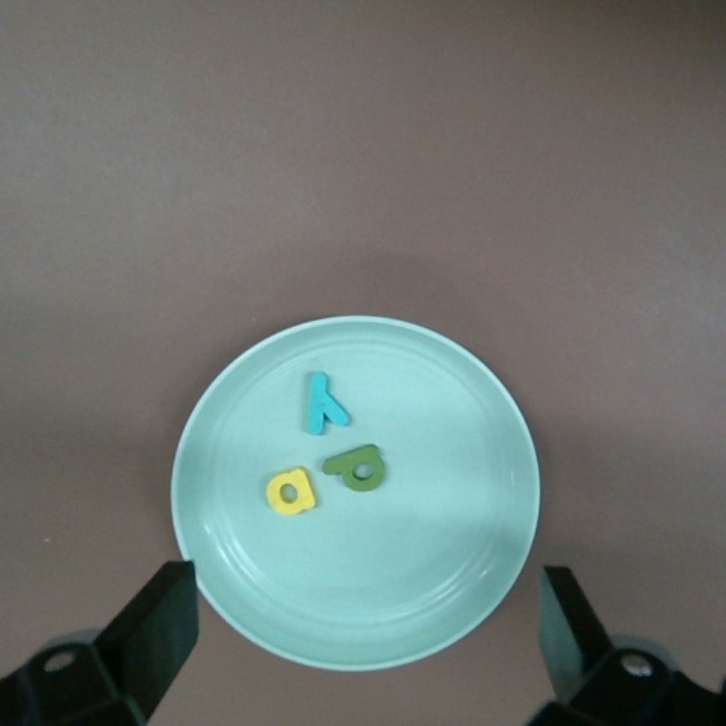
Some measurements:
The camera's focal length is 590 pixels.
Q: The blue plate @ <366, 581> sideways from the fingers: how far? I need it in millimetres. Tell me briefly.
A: The lateral offset of the blue plate @ <366, 581> from the gripper fingertips is 14 millimetres left.
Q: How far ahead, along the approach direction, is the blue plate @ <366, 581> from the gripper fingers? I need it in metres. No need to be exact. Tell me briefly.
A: Looking down the gripper's axis, the fingertips are behind the blue plate @ <366, 581> by 0.17 metres.
